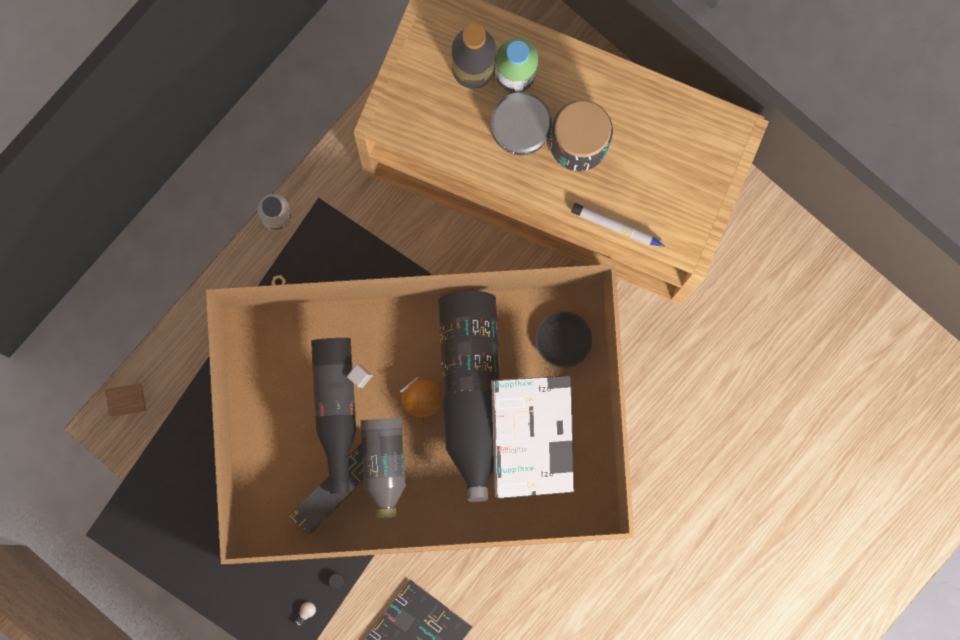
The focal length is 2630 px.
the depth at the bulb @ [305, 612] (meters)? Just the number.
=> 4.00
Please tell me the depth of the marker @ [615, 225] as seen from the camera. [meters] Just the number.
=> 3.67
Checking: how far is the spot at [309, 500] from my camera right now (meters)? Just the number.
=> 3.95
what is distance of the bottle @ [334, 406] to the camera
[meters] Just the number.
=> 3.92
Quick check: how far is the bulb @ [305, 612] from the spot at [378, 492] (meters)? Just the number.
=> 0.24
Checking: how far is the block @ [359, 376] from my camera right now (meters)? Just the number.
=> 3.91
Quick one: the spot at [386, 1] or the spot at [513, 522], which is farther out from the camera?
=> spot at [386, 1]
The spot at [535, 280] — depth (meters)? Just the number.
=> 3.95
